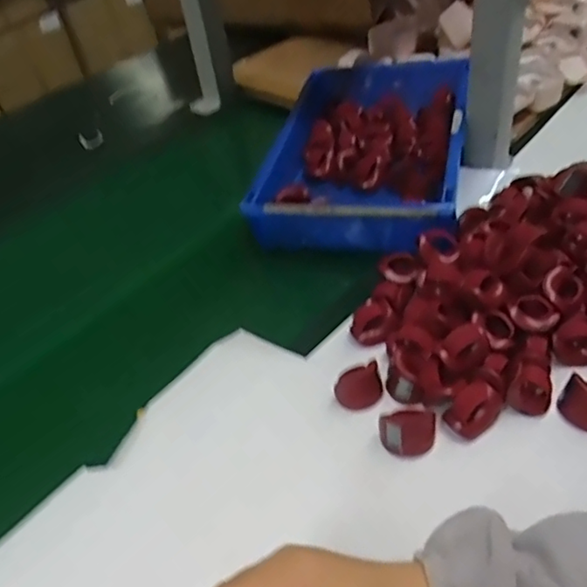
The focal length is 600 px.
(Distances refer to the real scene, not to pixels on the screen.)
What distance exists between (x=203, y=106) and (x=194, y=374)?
1.764ft

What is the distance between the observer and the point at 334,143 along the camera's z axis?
0.704 metres

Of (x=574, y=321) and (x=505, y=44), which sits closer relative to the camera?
(x=574, y=321)

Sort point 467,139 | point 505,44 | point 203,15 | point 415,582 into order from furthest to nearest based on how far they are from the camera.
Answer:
point 203,15
point 467,139
point 505,44
point 415,582

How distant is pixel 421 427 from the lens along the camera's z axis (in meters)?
0.420

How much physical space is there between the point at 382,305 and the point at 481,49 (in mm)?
278

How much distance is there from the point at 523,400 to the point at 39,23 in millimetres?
2631

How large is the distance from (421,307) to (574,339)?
11.9cm

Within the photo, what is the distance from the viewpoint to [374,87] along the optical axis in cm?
77.1

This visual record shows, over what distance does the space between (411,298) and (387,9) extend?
0.626 m

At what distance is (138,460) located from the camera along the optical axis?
1.528ft

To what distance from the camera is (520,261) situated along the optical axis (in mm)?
470

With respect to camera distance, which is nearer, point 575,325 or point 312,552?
point 312,552

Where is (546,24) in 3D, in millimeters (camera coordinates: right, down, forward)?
(362, -384, 834)

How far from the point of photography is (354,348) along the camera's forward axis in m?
0.506

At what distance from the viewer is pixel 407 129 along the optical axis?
0.676 m

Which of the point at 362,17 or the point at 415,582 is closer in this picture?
the point at 415,582

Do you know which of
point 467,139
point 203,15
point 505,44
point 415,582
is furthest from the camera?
point 203,15

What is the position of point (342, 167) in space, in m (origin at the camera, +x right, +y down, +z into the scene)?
(0.056, -0.141, 0.662)

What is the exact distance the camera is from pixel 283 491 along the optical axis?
517mm

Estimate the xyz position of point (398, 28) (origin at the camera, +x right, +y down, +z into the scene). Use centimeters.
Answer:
(16.3, -40.9, 90.8)

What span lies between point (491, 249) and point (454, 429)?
0.468 ft

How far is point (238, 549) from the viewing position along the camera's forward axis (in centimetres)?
48.1
